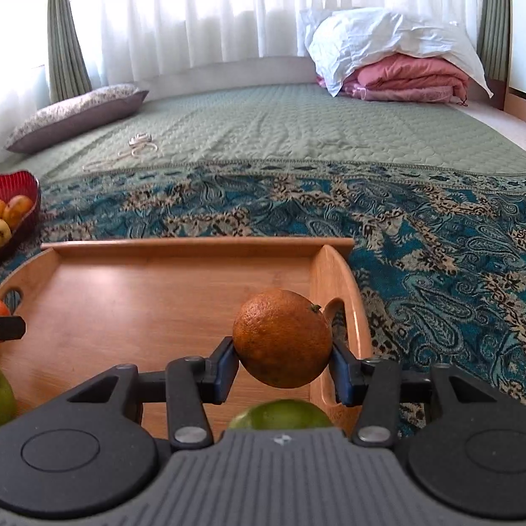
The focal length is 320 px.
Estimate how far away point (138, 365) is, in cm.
21.4
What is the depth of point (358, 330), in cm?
19.3
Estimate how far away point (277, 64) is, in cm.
129.0
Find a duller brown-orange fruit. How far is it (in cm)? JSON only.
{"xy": [282, 337], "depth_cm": 12.1}
